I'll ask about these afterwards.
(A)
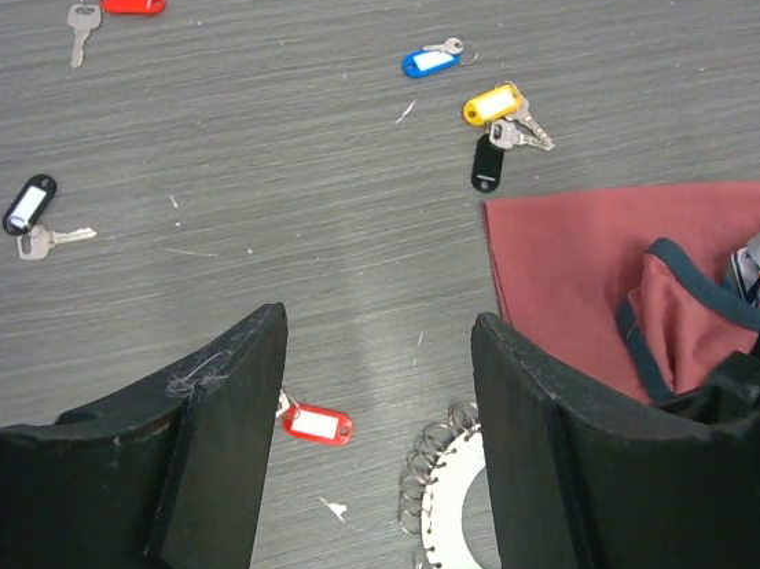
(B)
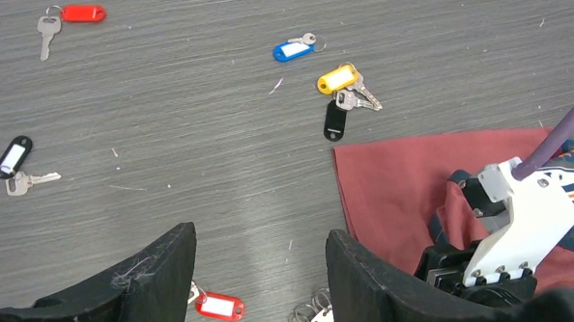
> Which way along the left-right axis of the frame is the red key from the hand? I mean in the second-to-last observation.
Left.
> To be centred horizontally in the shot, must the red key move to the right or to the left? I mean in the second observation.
Right.
